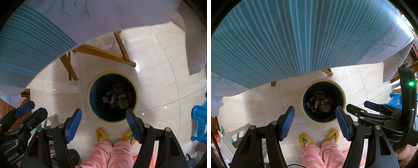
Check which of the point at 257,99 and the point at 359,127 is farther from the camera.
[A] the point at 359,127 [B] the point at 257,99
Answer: [B] the point at 257,99
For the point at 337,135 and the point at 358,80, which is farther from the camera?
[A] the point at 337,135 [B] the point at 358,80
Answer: [B] the point at 358,80
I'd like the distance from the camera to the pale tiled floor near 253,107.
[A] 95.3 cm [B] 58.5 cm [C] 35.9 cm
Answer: [B] 58.5 cm
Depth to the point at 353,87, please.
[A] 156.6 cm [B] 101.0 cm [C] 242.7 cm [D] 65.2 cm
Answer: [D] 65.2 cm
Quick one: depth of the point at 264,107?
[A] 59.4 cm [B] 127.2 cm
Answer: [A] 59.4 cm
